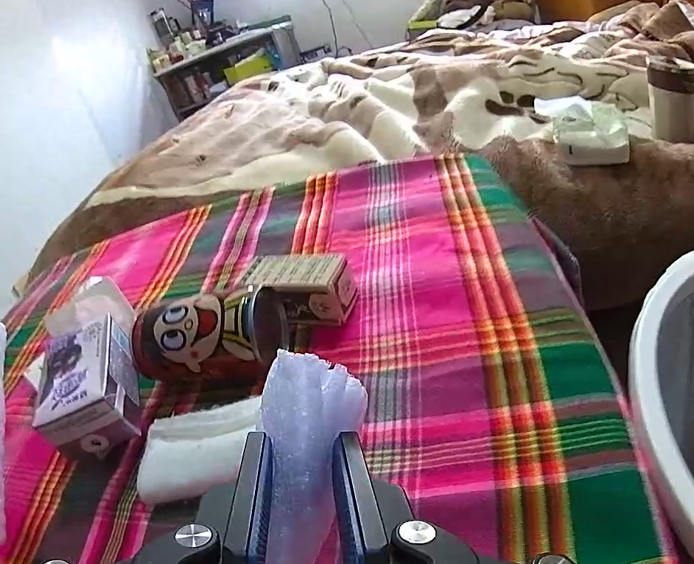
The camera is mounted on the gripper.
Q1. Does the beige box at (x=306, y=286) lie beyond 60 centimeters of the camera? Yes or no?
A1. No.

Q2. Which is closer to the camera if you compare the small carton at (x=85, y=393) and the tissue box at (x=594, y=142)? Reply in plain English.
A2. The small carton is closer to the camera.

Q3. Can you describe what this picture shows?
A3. A gripper holds a pale, translucent wrapped item above a bright plaid cloth with a can, small boxes and a folded white cloth on it, with a bed behind.

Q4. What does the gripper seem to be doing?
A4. It seems to be picking up or moving a soft, pale item over the cloth-covered surface.

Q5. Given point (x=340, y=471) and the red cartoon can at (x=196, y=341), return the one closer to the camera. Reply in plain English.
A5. Point (x=340, y=471).

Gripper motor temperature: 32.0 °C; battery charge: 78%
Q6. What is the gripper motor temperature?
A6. 32.0 °C

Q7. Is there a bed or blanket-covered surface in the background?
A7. Yes, a brown and cream blanket covers a bed in the background.

